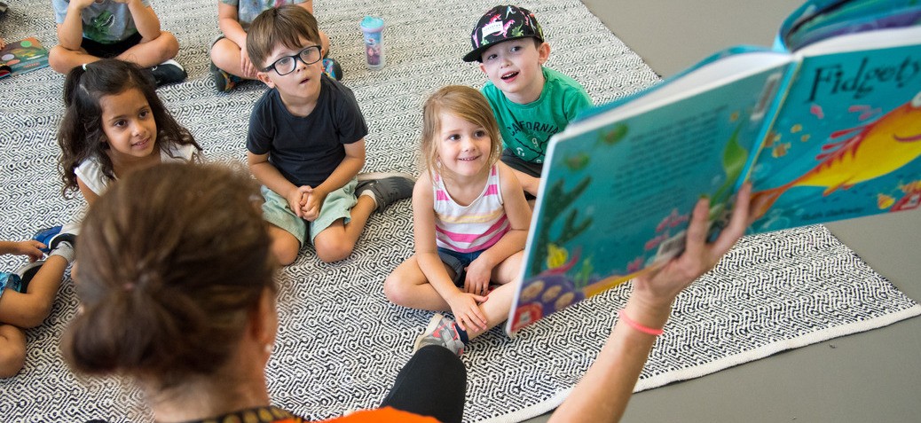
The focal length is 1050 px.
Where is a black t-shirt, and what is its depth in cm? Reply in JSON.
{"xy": [307, 132], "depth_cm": 252.2}
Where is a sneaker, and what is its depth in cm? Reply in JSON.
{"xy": [386, 187], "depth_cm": 264.5}
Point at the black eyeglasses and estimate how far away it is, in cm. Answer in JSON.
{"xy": [293, 59], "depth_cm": 242.0}
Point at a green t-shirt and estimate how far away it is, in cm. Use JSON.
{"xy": [537, 114], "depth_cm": 248.2}
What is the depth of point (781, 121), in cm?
147.7
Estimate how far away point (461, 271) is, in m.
2.386
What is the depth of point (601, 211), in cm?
145.0
